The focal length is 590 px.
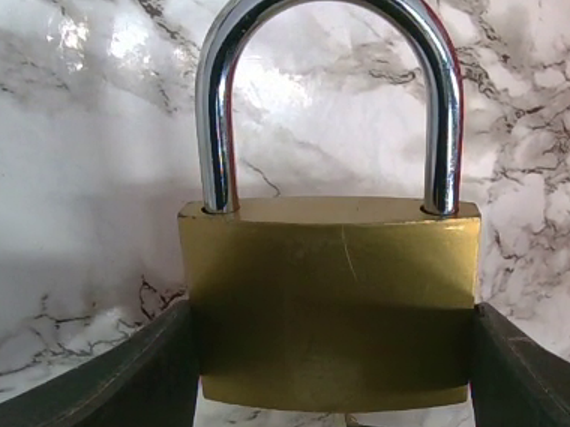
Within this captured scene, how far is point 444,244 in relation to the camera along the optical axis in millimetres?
124

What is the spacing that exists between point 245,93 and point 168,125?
0.024 m

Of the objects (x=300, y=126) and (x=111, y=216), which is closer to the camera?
(x=111, y=216)

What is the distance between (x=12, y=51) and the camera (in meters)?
0.137

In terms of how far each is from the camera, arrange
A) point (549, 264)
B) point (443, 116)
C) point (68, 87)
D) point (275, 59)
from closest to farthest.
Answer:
point (443, 116) → point (68, 87) → point (275, 59) → point (549, 264)

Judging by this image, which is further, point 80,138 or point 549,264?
point 549,264

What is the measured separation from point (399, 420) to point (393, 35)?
0.155 metres

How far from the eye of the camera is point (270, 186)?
0.181 metres

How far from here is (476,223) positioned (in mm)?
123

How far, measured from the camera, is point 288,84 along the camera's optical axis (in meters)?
0.177

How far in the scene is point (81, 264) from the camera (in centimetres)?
15.5

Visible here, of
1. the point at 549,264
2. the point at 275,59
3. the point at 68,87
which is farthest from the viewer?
the point at 549,264

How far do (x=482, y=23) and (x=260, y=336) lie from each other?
0.153 m

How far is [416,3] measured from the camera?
11.5 centimetres

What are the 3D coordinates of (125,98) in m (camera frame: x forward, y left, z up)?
(0.152, 0.039, 0.028)

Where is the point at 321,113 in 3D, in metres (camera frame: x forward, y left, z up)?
(0.186, -0.012, 0.031)

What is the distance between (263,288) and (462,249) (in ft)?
0.147

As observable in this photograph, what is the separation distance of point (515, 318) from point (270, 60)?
18.4 centimetres

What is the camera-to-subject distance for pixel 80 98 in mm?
147

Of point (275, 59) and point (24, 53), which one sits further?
point (275, 59)

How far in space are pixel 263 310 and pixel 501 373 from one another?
5.4cm

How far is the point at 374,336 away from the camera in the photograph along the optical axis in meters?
0.132

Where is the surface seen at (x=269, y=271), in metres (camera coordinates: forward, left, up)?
(0.130, 0.003, -0.013)
